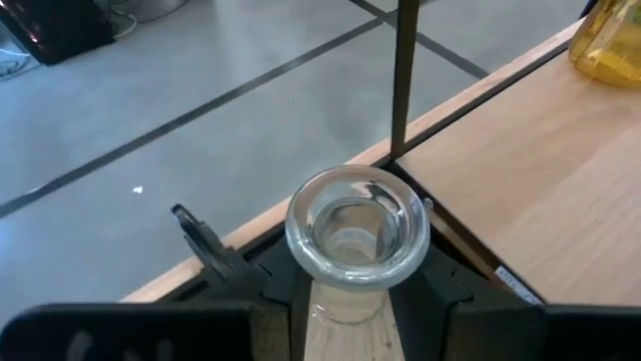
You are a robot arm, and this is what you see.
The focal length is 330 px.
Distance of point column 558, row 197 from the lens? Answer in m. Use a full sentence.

The estimated depth of point column 558, row 197 from the camera is 0.181 meters.

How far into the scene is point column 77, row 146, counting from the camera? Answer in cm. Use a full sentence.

Seen from the camera, point column 77, row 146 lies at a depth of 157.6 centimeters.

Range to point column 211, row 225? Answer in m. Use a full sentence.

The range from the camera to point column 211, row 225 is 1.242 meters.

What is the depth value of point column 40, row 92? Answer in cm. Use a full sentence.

Point column 40, row 92 has a depth from the camera of 187.7 centimeters.

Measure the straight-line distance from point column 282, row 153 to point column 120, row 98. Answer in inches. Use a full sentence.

distance from point column 282, row 153 to point column 120, row 98 is roughly 41.4 inches

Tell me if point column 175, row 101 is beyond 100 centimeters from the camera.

yes

